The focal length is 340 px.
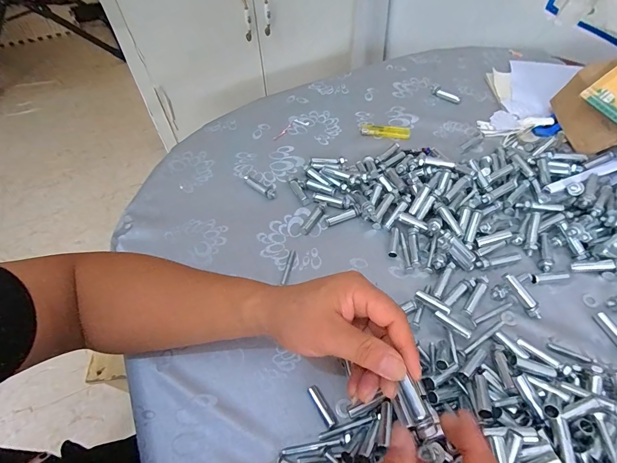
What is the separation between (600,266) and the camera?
1.256ft

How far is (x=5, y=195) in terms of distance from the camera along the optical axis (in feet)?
4.716

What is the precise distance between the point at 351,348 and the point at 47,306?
0.855ft

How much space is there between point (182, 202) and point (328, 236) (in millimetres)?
212

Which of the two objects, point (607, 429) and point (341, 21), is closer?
point (607, 429)

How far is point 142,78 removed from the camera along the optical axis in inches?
39.82

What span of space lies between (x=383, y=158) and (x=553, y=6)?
531 millimetres

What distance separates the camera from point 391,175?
473 millimetres

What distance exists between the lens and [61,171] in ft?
4.998

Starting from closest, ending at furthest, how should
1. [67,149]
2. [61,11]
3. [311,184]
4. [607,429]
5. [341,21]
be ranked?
[607,429], [311,184], [341,21], [67,149], [61,11]

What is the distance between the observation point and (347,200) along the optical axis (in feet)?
1.505

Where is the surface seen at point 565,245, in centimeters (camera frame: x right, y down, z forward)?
(31.1, 1.7, 41.1)

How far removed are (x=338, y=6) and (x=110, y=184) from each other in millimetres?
1171

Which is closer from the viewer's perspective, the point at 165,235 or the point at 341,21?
the point at 165,235

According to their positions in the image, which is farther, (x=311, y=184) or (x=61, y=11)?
(x=61, y=11)

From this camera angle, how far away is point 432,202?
42.8 centimetres

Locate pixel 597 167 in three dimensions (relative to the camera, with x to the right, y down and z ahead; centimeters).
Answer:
(39.4, -8.8, 46.3)

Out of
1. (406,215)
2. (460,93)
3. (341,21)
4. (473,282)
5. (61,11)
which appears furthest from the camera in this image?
(61,11)

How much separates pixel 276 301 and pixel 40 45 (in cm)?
271.3

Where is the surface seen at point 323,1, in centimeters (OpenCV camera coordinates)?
(4.8, -72.9, 107.7)

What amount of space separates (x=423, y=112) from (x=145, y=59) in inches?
32.18

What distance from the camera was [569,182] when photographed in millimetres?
436

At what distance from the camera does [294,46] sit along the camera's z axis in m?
1.150
